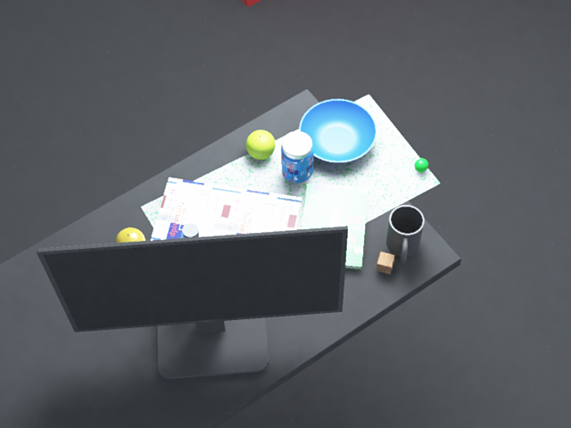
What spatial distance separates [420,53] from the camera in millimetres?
3407

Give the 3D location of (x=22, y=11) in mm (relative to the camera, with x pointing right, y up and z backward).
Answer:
(-931, 719, -3537)

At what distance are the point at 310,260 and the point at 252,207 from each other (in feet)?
1.432

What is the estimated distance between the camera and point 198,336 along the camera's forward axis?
1.989 meters

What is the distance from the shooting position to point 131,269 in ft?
5.650

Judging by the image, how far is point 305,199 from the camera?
7.036ft

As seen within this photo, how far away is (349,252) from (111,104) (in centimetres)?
150.0

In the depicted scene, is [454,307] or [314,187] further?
[454,307]

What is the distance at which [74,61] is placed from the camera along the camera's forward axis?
11.208 ft

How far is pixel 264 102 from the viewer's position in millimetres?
3310

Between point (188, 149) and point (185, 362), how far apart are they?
1.359m

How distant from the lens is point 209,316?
74.97 inches

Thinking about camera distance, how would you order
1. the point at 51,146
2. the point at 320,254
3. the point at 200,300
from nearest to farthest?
the point at 320,254 → the point at 200,300 → the point at 51,146

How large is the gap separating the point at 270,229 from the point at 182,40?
1.510 meters

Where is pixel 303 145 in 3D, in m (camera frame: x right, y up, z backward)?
(0.039, 0.144, -2.104)

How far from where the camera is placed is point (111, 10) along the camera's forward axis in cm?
353.2

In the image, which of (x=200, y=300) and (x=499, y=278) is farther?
(x=499, y=278)
